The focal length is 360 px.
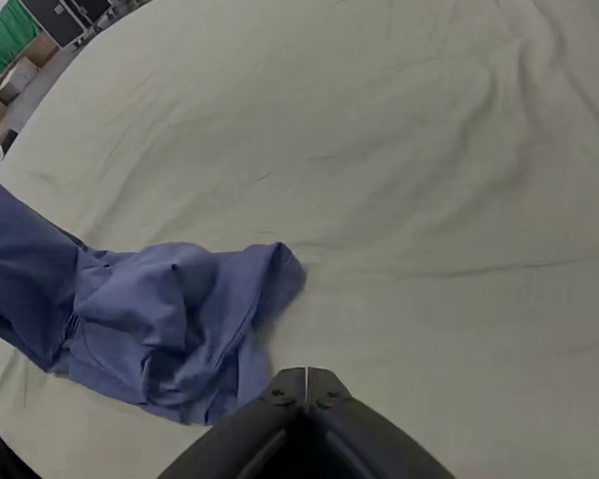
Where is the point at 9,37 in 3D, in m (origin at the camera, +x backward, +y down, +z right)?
(-5.681, -4.451, -6.597)

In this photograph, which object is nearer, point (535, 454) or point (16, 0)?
point (535, 454)

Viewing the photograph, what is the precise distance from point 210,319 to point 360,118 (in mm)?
238

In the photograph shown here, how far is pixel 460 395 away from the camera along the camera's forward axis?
20.1 cm

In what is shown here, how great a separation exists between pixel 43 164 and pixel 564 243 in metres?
0.964

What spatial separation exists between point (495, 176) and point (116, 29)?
5.060ft

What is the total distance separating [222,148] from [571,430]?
428mm

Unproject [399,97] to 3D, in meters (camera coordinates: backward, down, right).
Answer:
(-0.346, -0.144, 0.102)

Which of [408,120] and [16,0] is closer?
[408,120]

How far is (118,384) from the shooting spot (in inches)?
11.81

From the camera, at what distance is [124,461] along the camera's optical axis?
265mm

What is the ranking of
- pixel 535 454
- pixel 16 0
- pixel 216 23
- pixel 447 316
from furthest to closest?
1. pixel 16 0
2. pixel 216 23
3. pixel 447 316
4. pixel 535 454

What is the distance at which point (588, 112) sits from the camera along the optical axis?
24.6 cm

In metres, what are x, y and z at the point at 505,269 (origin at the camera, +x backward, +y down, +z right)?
(-0.225, 0.022, 0.141)

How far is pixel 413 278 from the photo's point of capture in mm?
252

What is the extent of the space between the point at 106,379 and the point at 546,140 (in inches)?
17.84

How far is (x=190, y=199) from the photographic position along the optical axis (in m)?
0.397

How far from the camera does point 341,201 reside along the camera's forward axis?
312 millimetres

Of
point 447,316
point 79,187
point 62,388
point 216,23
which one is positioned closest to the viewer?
point 447,316

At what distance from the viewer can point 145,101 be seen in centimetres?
60.7

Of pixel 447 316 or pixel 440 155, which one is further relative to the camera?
pixel 440 155

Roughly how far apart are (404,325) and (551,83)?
0.273 m

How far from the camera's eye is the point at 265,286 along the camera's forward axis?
0.923ft
